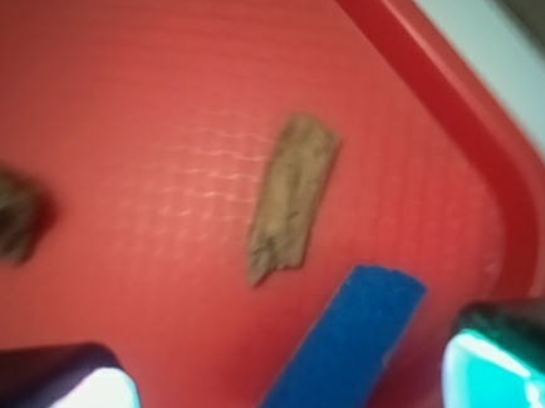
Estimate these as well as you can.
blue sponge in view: yes
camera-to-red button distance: not visible
